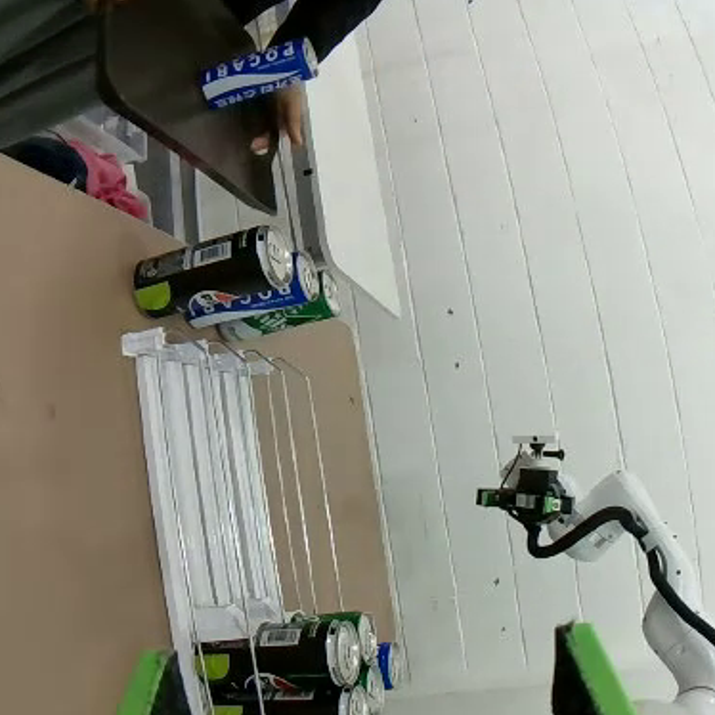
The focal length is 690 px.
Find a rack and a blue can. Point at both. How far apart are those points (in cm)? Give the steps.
Rack: at (203, 390), depth ≈ 66.8 cm
Blue can: at (207, 308), depth ≈ 61.3 cm
Offset across the image ≈ 7.4 cm
Depth offset = 66.8 - 61.3 = 5.5 cm
Distance = √(offset across the image² + depth offset²) = √(7.4² + 5.5²) = 9.2 cm
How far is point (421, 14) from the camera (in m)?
2.226
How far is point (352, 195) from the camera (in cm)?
142.6
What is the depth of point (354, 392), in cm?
119.8
